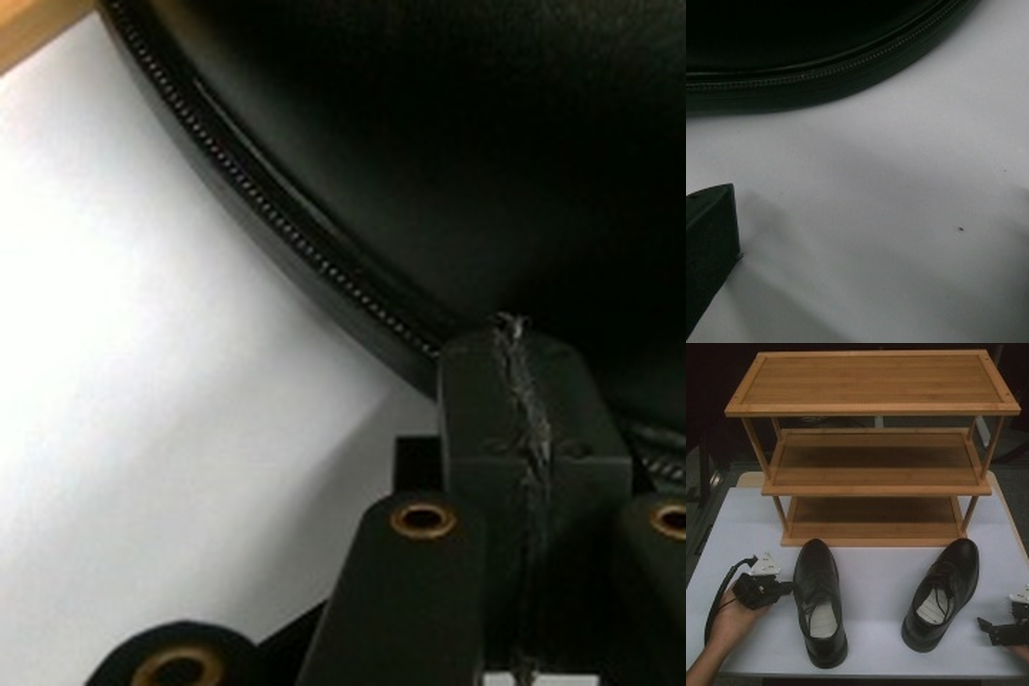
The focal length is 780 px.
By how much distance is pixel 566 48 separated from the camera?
76 millimetres

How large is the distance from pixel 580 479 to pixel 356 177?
1.81 inches

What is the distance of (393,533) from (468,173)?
0.044 meters

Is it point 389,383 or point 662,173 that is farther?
point 389,383

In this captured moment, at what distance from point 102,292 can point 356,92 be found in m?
0.064

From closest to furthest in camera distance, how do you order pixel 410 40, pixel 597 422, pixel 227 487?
pixel 597 422, pixel 410 40, pixel 227 487

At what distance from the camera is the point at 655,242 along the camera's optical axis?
100mm

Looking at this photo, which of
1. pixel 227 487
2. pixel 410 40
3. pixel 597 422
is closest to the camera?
pixel 597 422

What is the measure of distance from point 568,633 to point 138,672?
0.141 ft

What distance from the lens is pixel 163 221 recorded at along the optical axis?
149 millimetres

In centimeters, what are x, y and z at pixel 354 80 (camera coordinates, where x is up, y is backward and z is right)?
(3.7, -11.0, 0.2)

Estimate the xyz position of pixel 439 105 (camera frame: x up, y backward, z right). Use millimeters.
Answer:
(32, -104, 13)

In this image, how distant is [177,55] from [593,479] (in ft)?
0.278

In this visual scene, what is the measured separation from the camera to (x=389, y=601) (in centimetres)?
6.1

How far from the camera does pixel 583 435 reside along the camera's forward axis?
78 millimetres

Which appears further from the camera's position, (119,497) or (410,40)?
(119,497)

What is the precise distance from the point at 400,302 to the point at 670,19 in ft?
0.158

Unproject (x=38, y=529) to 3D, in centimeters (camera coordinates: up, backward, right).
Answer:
(-3.0, -13.1, -4.8)

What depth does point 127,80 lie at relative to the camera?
16.2 centimetres

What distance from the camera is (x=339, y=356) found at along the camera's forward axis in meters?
0.135

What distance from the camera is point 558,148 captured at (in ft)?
0.326

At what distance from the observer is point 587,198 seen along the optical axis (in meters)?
0.101

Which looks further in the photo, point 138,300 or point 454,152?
point 138,300
